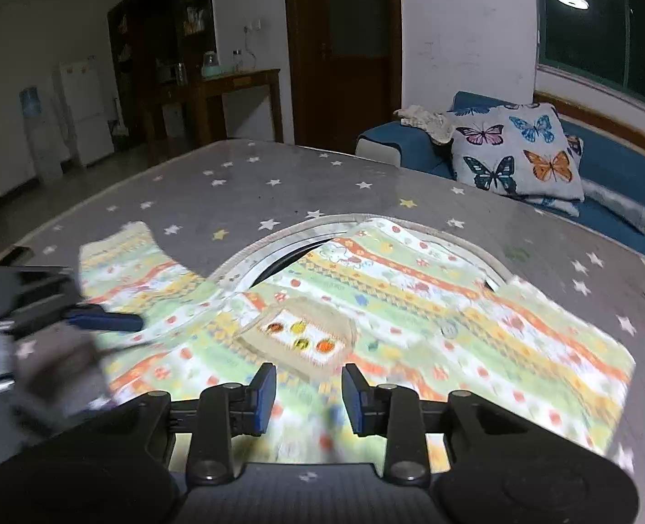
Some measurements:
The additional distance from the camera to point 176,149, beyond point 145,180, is 287.0 cm.
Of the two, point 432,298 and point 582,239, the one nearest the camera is point 432,298.
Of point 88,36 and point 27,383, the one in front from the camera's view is point 27,383.
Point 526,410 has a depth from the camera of 19.0 cm.
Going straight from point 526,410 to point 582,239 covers 34.2 cm.
